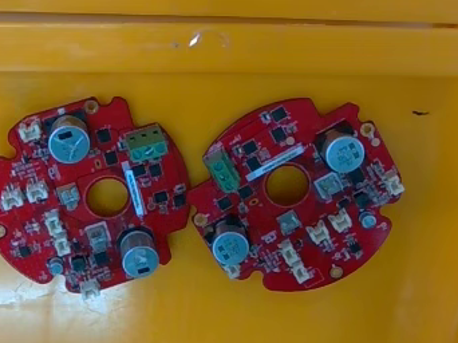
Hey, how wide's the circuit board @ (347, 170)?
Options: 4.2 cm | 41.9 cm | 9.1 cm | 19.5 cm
9.1 cm
